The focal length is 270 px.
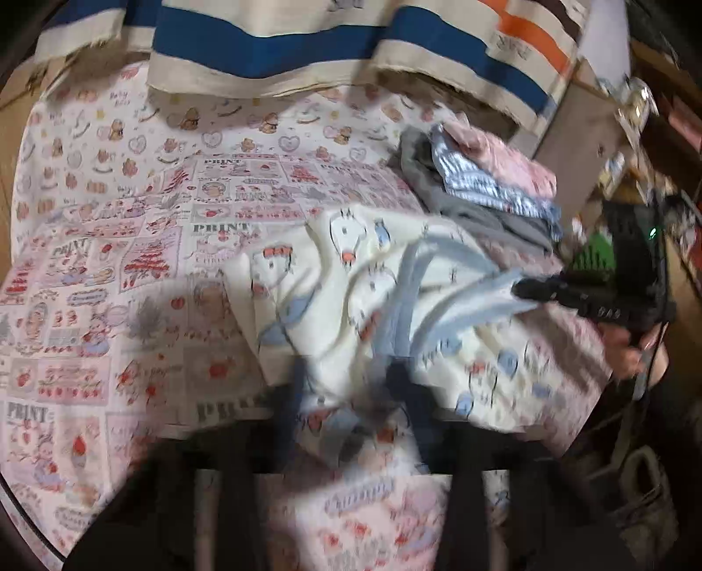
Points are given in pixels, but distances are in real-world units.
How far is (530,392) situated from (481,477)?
0.153 meters

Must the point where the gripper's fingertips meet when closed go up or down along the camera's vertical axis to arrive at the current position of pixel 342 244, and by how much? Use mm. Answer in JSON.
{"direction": "up", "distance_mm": 66}

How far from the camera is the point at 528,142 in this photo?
558 millimetres

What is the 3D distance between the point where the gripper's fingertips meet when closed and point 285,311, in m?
0.042

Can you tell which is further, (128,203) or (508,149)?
(508,149)

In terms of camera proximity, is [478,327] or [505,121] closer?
[478,327]

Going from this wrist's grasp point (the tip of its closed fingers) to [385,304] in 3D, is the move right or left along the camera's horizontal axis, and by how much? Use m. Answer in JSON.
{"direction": "right", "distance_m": 0.021}

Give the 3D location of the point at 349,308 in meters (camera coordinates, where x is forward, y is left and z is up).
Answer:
(0.144, 0.000, -0.008)

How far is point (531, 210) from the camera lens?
0.361 metres

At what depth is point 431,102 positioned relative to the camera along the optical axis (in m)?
0.410

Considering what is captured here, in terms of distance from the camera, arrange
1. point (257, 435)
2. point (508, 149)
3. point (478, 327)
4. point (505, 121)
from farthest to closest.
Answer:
point (505, 121) > point (508, 149) > point (478, 327) > point (257, 435)

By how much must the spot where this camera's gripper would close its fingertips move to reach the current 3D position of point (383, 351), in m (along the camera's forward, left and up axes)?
(0.005, -0.017, 0.005)

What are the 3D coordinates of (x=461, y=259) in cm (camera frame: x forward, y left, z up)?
(21.2, -9.4, 2.9)

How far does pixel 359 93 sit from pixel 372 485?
1.588ft

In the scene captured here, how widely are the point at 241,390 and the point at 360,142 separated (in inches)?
17.63

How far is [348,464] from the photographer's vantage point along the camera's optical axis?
0.389ft

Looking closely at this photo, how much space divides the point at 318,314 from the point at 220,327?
0.214 feet

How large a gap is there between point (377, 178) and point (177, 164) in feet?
0.993

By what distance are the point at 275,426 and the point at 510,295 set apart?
21.7 cm

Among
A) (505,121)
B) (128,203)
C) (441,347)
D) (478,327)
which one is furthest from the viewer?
(505,121)

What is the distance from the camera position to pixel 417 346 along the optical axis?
15.0 centimetres

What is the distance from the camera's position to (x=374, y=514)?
0.108m

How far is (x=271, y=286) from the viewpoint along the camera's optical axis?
0.143 metres

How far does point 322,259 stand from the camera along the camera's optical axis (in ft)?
0.526

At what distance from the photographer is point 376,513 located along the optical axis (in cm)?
10.9

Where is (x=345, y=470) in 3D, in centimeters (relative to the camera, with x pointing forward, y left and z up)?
(11.7, 0.2, -9.1)

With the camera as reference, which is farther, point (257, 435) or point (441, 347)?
point (441, 347)
